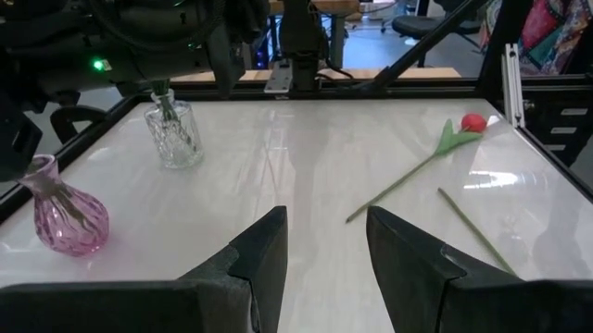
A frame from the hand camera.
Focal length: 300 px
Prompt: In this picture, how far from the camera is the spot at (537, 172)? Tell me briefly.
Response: Depth: 40.8 cm.

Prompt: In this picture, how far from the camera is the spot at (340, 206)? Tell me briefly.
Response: Depth: 37.2 cm.

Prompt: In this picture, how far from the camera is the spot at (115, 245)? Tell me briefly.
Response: Depth: 33.7 cm.

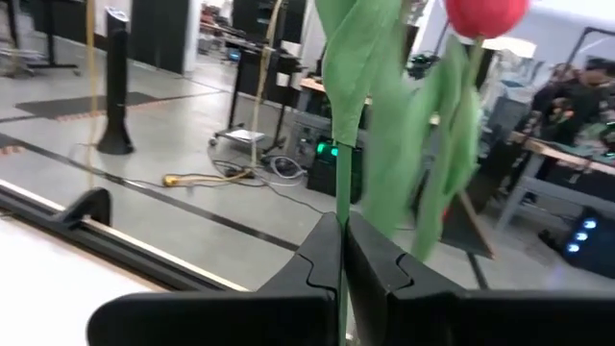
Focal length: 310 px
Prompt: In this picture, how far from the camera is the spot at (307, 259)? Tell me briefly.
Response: Depth: 6.9 cm.

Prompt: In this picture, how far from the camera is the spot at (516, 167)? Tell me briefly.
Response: Depth: 278.7 cm.

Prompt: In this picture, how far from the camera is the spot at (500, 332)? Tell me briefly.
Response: Depth: 3.4 cm.

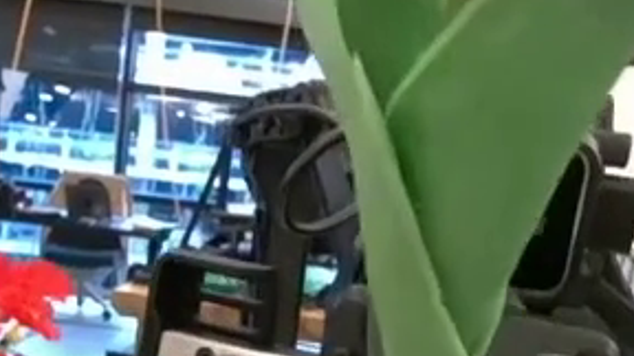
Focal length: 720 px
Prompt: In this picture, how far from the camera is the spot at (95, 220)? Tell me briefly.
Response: Depth: 438.3 cm.

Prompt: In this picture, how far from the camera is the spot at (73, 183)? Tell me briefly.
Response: Depth: 443.4 cm.

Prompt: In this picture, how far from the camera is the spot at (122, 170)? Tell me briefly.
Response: Depth: 445.2 cm.

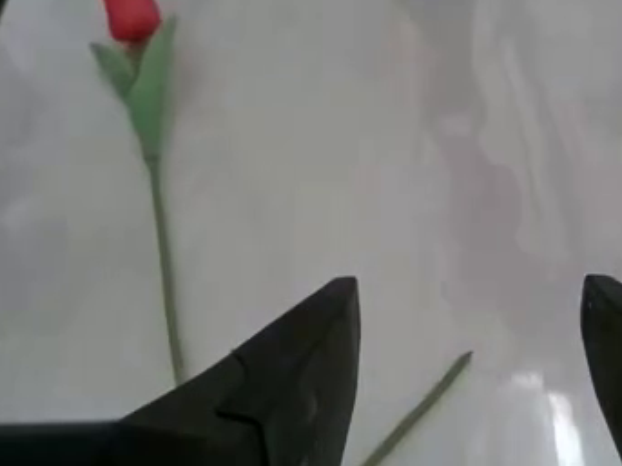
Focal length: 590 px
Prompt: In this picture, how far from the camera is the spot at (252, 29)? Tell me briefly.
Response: Depth: 40.8 cm.

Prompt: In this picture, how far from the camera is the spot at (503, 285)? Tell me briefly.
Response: Depth: 29.3 cm.

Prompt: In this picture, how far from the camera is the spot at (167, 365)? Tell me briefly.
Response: Depth: 30.2 cm.

